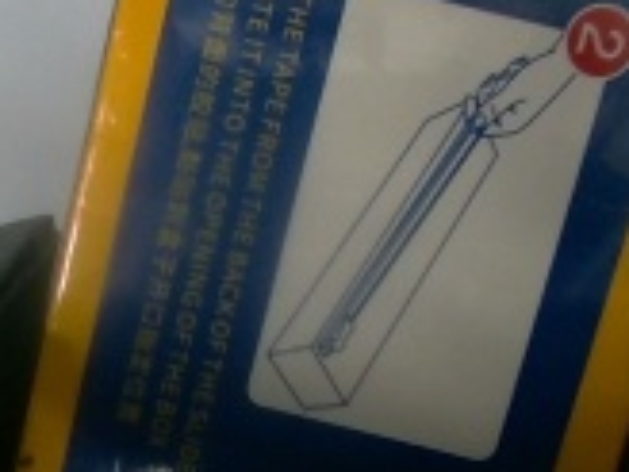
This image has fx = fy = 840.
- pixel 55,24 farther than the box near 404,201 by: 0.045 meters
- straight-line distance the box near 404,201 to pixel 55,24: 0.070 meters
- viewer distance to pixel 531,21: 0.074 meters
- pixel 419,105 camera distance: 0.074 meters
